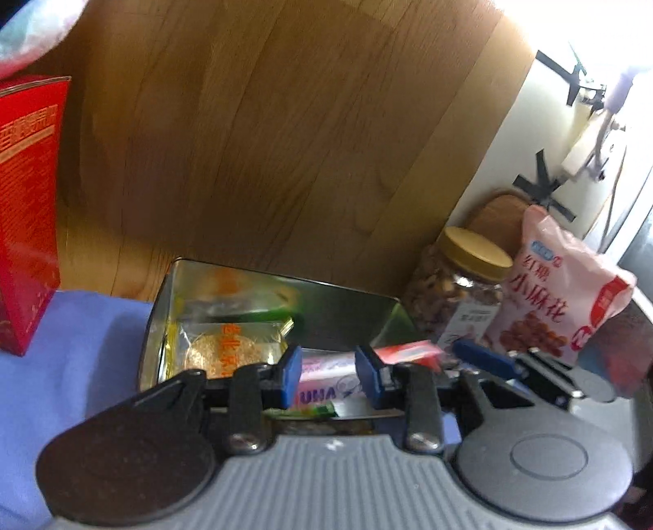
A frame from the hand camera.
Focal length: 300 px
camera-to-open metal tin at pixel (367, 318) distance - 281 mm
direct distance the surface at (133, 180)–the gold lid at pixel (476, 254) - 331 mm
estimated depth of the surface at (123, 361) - 188 mm
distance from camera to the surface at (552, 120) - 282 mm
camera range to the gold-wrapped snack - 216 mm
